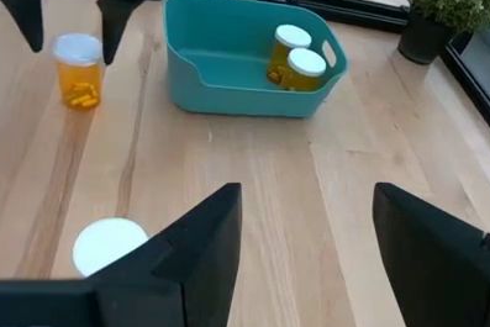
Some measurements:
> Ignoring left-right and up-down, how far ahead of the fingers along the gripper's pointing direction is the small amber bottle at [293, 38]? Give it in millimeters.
389
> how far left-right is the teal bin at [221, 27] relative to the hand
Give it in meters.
left by 0.072
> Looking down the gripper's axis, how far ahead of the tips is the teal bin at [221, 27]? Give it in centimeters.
42.3
